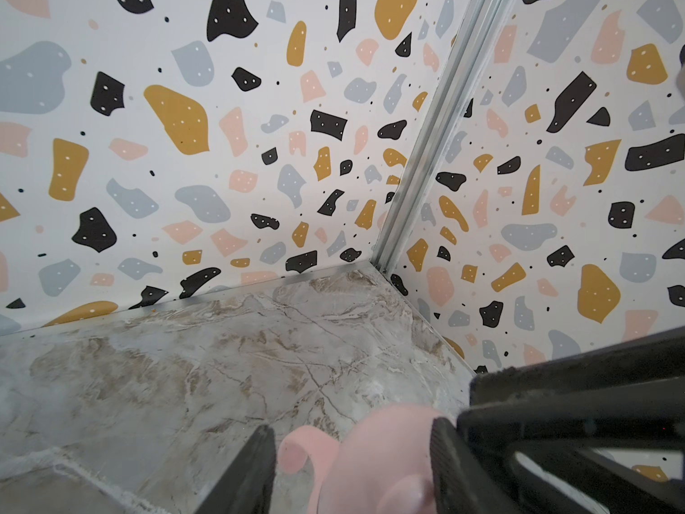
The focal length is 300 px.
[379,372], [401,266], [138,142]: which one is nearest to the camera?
[138,142]

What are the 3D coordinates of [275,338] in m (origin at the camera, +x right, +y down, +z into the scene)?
(-0.078, 0.090, 0.353)

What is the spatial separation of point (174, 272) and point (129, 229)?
71mm

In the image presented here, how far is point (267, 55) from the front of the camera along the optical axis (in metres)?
0.293

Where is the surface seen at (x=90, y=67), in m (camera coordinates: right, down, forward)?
(-0.187, -0.131, 0.231)

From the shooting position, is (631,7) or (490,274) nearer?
(631,7)

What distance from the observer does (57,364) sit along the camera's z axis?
0.267 m

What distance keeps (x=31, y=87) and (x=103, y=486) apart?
0.882 ft

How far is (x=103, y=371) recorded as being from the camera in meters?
0.273

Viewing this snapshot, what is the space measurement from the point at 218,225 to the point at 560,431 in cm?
36.0

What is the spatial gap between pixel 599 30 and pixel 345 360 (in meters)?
0.434

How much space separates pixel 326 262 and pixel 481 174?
0.270 m

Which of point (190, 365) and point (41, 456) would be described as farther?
point (190, 365)

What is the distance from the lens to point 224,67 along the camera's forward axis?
0.914ft

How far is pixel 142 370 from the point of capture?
284 millimetres

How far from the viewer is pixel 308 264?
49.0cm

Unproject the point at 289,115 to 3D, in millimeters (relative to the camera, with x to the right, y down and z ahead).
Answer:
(-58, -145, 337)

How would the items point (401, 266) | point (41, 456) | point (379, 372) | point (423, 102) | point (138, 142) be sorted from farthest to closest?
point (401, 266) > point (423, 102) > point (379, 372) > point (138, 142) > point (41, 456)

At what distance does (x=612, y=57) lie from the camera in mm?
315

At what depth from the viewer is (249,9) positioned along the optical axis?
0.871ft

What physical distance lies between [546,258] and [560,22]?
0.834 ft

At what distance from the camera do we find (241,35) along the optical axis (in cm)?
27.3

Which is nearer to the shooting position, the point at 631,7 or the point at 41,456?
the point at 41,456
